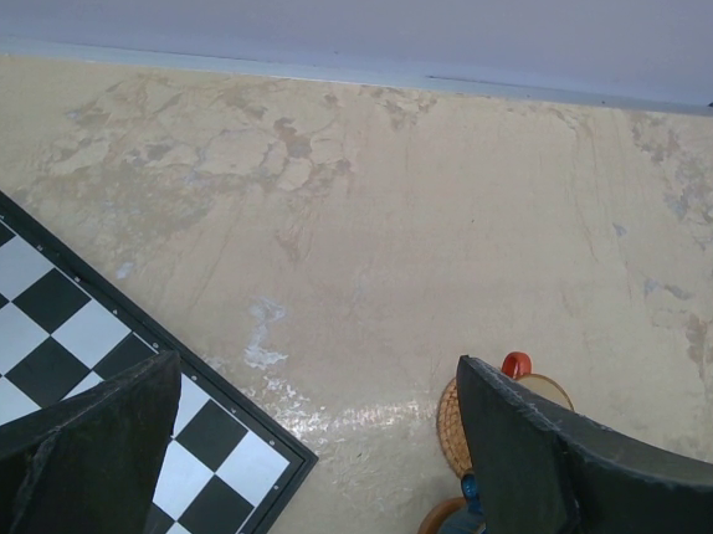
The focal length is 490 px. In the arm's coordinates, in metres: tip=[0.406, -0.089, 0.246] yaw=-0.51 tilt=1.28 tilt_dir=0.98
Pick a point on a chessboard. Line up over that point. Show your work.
Chessboard: at (36, 329)
Going straight down, the gripper lands at: (250, 445)
Offset right in the image ≈ -0.147 m
Offset up in the image ≈ 0.068 m
Image right, in the arm's axes = (cos(yaw), sin(yaw)) = (cos(-0.51), sin(-0.51)) = (0.873, -0.488)
Image up, in the arm's axes = (-sin(yaw), cos(yaw)) = (0.488, 0.873)
Move = offset right * image right + offset up * image up = -0.147 * (0.873, -0.488) + 0.068 * (0.488, 0.873) = (-0.095, 0.131) m
Target = tip + move = (0.406, -0.089) + (-0.095, 0.131) = (0.311, 0.042) m
Distance to move = sqrt((-0.095)^2 + 0.131^2) = 0.162 m
Lined up before moving (within 0.02 m)? 0.162 >= 0.02, so no
